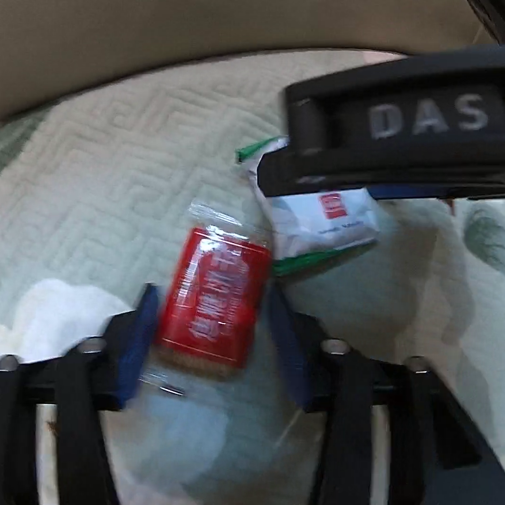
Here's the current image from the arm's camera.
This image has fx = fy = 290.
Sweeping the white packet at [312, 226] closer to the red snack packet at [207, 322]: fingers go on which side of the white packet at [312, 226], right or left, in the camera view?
right
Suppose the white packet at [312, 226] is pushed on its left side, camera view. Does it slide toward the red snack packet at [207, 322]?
no
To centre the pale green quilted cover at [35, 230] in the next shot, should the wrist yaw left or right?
left
